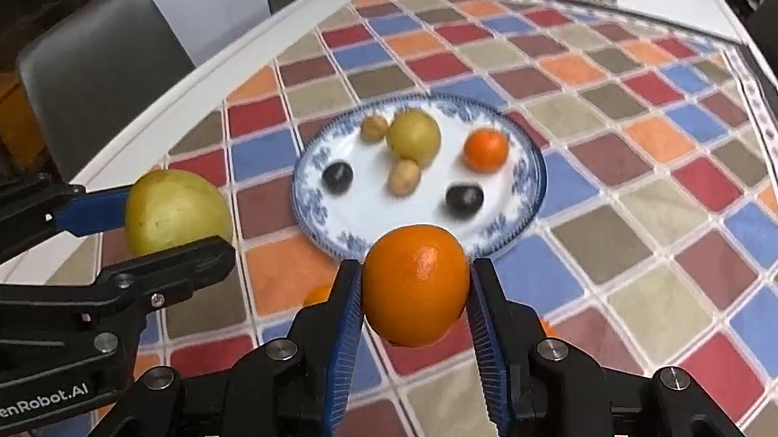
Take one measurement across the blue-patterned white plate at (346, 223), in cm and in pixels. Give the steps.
Actual size ≈ 22.2 cm
Edges: (292, 178), (545, 174)
Size in the image = √((545 - 292)² + (178 - 174)²) = 253 px
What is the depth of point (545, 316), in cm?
26.4
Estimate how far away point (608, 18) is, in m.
0.634
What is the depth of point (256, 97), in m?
0.490
